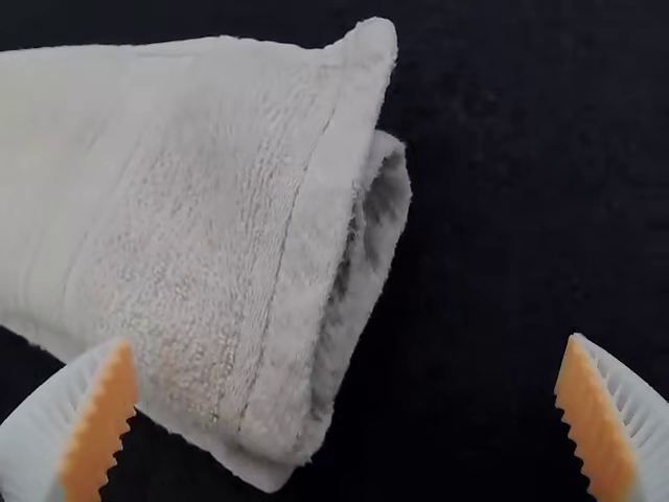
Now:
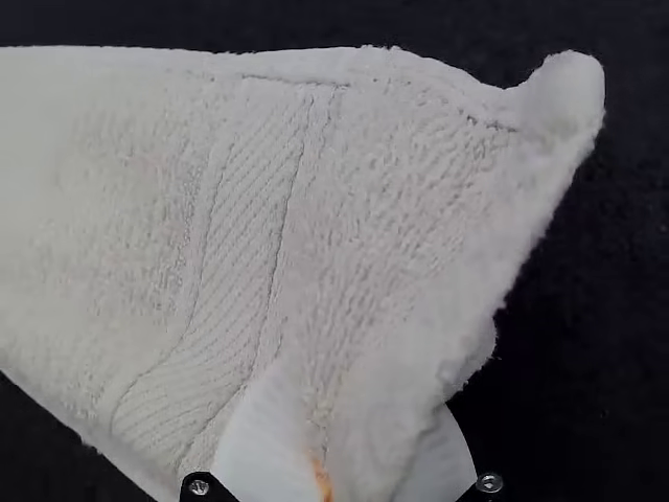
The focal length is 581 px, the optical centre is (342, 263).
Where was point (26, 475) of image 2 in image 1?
out of view
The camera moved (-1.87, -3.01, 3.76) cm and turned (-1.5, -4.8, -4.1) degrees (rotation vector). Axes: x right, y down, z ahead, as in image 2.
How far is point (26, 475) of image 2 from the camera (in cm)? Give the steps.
Same point in image 1: out of view, so can't triangulate
Depth by eye: about 13.5 cm
